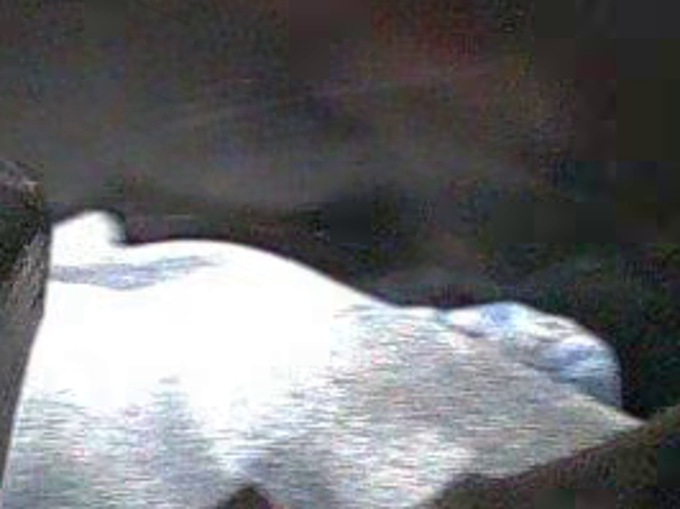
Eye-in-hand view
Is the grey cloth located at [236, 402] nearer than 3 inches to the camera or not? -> Nope
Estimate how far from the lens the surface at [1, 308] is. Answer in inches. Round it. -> 3
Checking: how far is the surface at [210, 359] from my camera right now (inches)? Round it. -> 8
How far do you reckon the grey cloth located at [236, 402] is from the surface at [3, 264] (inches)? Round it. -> 4
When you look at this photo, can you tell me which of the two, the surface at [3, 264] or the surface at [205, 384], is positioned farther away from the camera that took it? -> surface at [205, 384]
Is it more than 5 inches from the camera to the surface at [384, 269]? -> Yep
